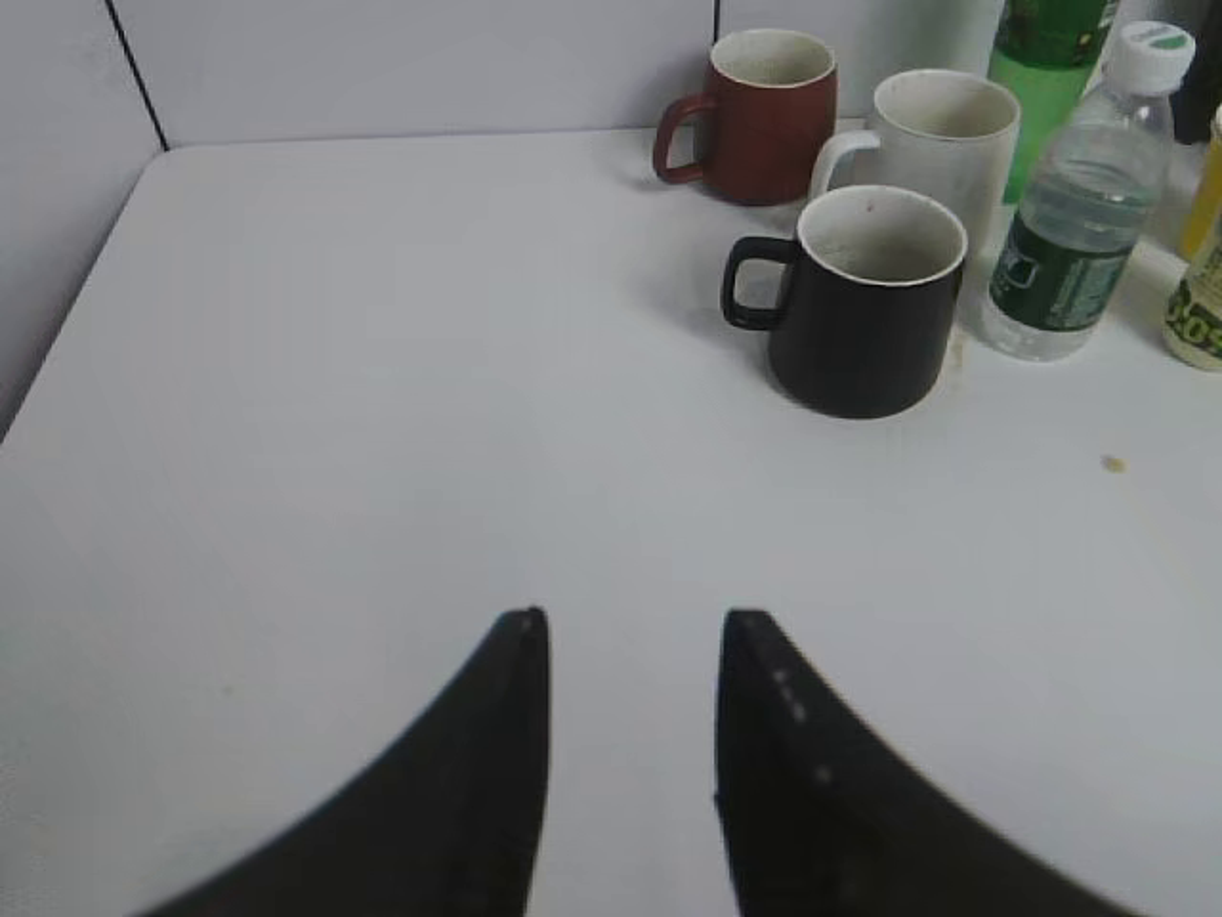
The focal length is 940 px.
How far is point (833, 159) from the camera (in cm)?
53.4
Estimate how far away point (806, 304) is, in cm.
45.8
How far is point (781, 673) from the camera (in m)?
0.098
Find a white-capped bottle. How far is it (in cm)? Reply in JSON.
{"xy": [1089, 201], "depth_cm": 44.7}
